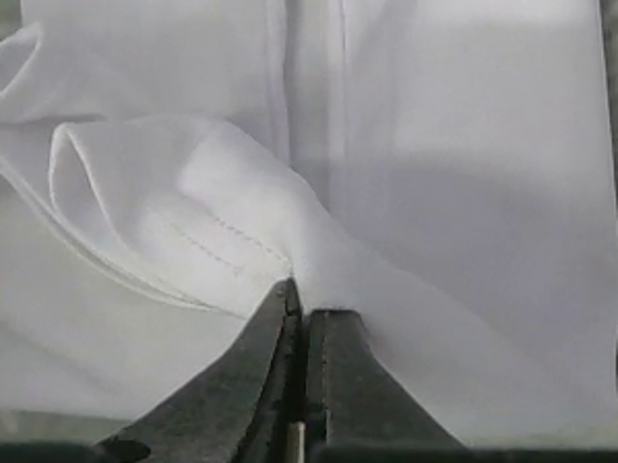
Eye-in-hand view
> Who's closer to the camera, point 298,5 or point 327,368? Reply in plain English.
Point 327,368 is closest.
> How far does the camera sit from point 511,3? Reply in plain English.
Roughly 26 cm.
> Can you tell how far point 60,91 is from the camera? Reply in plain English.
It's 22 cm away.
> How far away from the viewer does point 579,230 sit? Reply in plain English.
It's 26 cm away.
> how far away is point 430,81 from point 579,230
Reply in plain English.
Straight line: 7 cm.
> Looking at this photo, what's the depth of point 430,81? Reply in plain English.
I'd say 27 cm.
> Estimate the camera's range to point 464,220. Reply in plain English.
About 28 cm.
